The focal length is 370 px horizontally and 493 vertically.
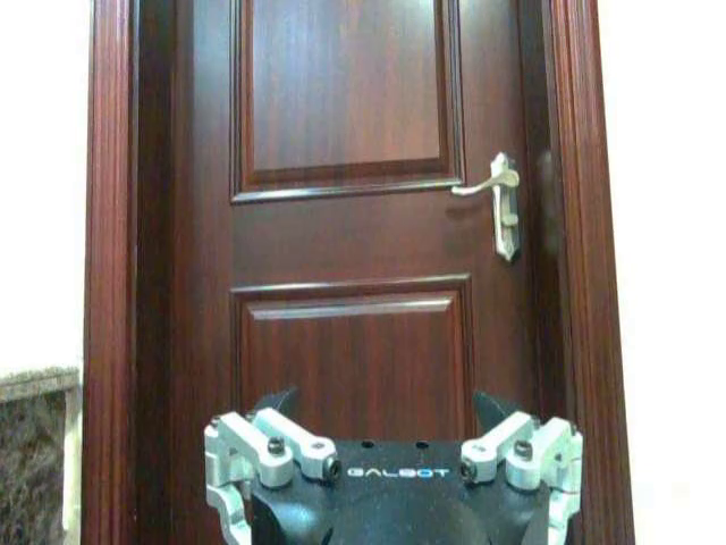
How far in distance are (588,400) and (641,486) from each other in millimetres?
121

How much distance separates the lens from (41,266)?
57.2cm

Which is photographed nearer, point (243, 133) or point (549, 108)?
point (549, 108)

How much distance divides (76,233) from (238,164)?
0.27 metres

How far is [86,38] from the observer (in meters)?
0.62

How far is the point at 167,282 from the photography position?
653mm

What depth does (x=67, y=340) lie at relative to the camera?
0.56 meters

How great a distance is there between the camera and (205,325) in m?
0.66

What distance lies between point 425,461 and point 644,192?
0.60 m

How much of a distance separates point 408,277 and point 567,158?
287mm

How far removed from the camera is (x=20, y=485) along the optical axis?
48.4cm

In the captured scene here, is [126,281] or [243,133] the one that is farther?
[243,133]

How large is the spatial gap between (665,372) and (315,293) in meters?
0.55

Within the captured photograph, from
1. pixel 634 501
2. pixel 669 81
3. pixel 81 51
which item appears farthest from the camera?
pixel 81 51

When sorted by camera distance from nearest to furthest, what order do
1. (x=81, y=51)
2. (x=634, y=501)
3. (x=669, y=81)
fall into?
(x=634, y=501), (x=669, y=81), (x=81, y=51)

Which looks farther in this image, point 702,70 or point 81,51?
point 81,51

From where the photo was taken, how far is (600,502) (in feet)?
1.67

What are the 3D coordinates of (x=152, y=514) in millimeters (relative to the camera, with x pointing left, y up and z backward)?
(363, -298, -594)

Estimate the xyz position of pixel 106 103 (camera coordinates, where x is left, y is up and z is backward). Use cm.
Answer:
(43.2, 20.7, -58.5)

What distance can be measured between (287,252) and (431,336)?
28.5 cm

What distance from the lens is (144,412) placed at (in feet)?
1.92

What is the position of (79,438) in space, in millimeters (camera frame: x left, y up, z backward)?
(455, -192, -558)

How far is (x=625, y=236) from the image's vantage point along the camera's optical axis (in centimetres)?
55.0
